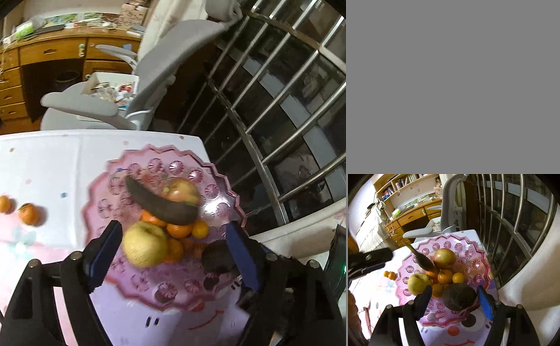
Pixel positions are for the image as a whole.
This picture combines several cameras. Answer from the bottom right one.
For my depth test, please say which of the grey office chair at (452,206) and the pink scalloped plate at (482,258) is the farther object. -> The grey office chair.
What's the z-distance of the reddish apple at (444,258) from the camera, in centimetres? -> Approx. 20.9 cm.
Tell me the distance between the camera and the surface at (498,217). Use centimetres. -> Approx. 31.5 cm.
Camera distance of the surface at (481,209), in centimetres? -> Approx. 51.8 cm.
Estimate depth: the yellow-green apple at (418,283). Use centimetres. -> Approx. 18.1 cm.
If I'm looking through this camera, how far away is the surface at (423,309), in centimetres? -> Approx. 7.0 cm.
